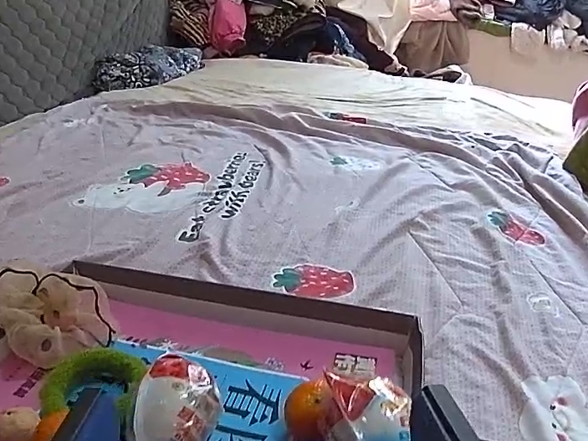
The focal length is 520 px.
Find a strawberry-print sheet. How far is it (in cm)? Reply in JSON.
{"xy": [558, 348], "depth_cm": 37.8}
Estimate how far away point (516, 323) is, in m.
0.411
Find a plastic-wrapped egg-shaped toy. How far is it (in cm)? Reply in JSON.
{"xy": [177, 405], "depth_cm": 26.8}
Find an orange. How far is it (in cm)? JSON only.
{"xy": [307, 401], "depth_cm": 29.5}
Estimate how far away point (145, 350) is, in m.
0.380
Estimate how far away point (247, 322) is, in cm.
40.9
